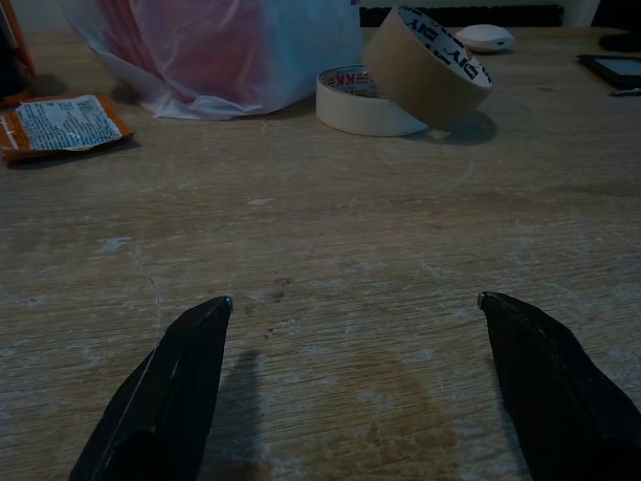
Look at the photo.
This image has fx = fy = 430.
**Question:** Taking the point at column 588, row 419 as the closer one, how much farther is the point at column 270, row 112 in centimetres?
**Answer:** 25.3

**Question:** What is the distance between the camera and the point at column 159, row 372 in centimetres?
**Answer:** 7.4

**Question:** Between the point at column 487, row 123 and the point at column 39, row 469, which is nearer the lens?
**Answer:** point at column 39, row 469

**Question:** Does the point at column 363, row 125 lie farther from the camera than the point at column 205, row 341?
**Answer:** Yes

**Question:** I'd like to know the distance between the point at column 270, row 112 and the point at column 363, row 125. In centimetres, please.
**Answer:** 7.7

